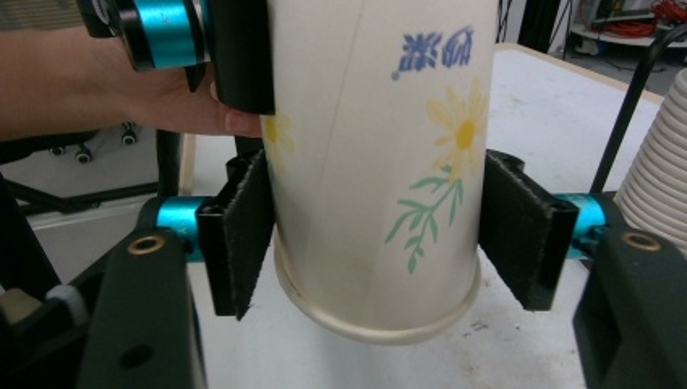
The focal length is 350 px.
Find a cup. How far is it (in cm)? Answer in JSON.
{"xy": [373, 162], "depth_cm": 7.6}
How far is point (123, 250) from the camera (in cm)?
6.8
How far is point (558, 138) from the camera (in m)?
0.35
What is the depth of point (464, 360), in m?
0.18
